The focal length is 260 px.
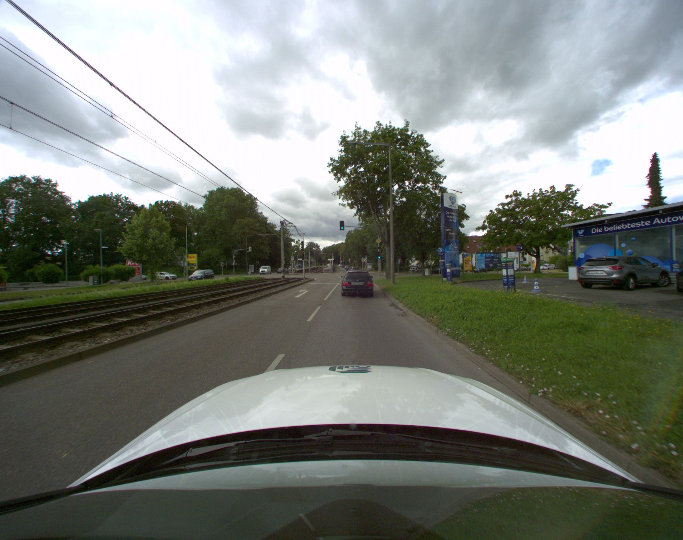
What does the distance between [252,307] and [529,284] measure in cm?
1727

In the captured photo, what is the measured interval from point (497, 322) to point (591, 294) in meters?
9.23

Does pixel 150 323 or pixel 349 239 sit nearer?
pixel 150 323

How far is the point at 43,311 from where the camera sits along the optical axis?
8.92m

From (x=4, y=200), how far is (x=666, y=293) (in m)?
89.2

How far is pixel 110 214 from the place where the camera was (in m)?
54.2

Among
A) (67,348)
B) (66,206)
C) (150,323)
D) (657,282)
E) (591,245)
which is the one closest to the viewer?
(67,348)

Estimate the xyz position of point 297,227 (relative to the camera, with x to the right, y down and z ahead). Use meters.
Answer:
(-7.07, -5.77, 36.64)

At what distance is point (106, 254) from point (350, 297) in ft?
204

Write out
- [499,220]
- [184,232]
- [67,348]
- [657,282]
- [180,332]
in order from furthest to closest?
[184,232], [499,220], [657,282], [180,332], [67,348]

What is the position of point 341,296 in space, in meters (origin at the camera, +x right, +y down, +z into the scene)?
(-0.24, 1.53, 13.97)

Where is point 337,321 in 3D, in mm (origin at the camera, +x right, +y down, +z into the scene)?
(-249, 1563, 7630)

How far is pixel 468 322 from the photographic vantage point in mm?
5761

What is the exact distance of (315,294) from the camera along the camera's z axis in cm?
1474

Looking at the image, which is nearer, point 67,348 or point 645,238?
point 67,348

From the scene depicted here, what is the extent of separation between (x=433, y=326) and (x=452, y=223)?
58.8ft

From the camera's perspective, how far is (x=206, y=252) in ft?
194

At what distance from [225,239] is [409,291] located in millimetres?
62166

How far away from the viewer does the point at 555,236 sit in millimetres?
26864

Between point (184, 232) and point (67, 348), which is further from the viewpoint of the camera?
point (184, 232)

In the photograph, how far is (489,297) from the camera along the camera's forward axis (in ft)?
24.6

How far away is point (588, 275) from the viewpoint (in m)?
12.9

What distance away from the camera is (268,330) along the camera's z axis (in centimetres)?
646
